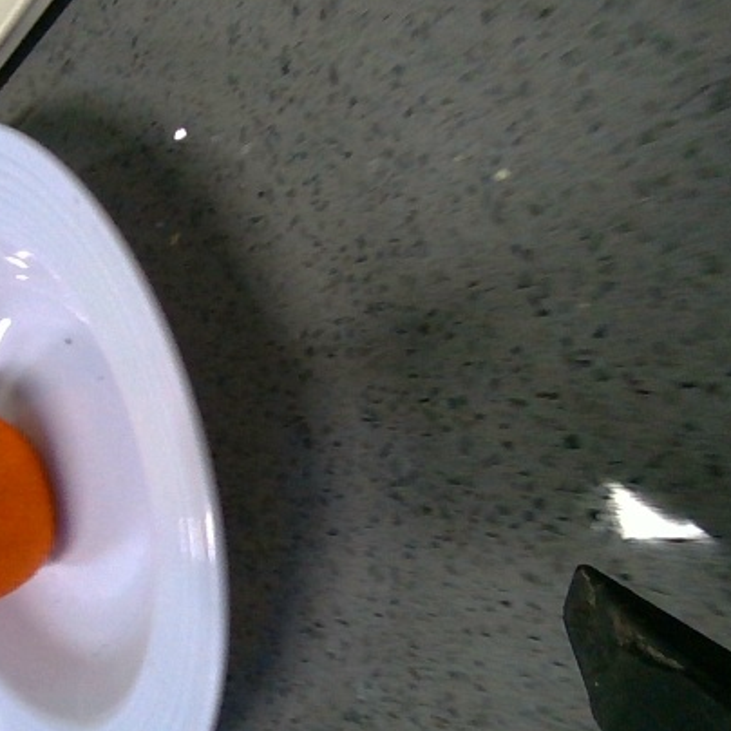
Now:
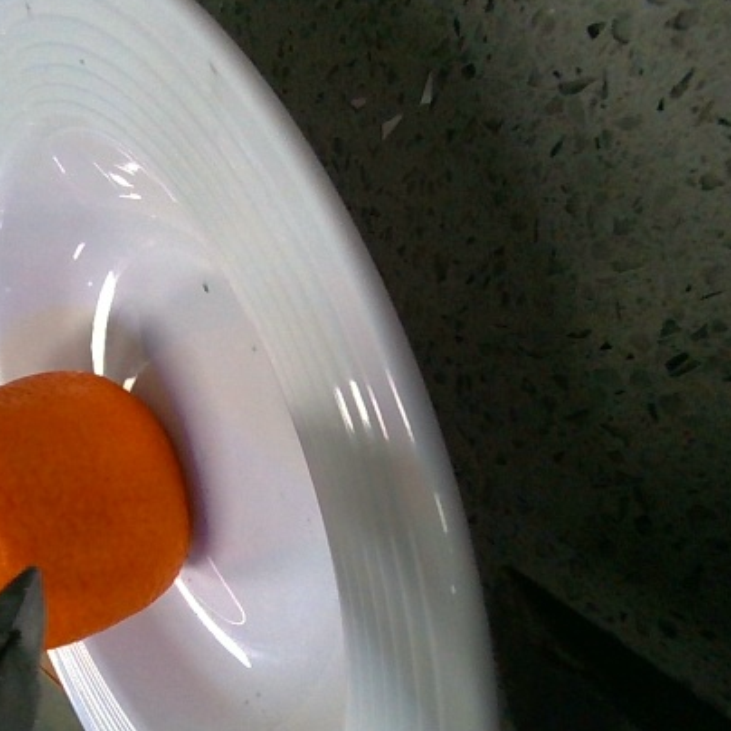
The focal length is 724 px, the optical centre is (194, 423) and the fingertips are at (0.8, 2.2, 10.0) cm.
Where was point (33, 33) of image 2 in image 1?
out of view
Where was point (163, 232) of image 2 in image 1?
[41, 301]
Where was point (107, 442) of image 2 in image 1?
out of view
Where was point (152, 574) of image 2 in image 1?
[26, 550]
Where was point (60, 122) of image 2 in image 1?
out of view
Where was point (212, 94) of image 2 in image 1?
[78, 211]
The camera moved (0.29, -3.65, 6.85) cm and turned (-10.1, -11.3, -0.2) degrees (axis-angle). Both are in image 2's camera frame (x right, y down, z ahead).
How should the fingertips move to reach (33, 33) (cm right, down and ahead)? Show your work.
Match in image 1: out of view, so can't triangulate
Depth ≈ 11.9 cm
Right of the camera = (x - centre x) * depth / focal length = (33 - 194) * 11.9 / 724 = -2.6 cm
Down from the camera = (y - centre y) * depth / focal length = (33 - 423) * 11.9 / 724 = -6.4 cm
From the fingertips = (right, down, depth) - fingertips = (-2.6, -6.4, 11.9) - (0.8, 2.2, 10.0) = (-3.4, -8.6, 1.9) cm
Is that point where the fingertips would close? no
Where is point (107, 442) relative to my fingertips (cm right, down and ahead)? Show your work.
Match in image 1: out of view, so can't triangulate
Depth ≈ 16.8 cm
Right of the camera = (x - centre x) * depth / focal length = (107 - 194) * 16.8 / 724 = -2.0 cm
Down from the camera = (y - centre y) * depth / focal length = (442 - 423) * 16.8 / 724 = 0.4 cm
From the fingertips = (right, down, depth) - fingertips = (-2.0, 0.4, 16.8) - (0.8, 2.2, 10.0) = (-2.8, -1.8, 6.8) cm
Is that point where the fingertips would close? no
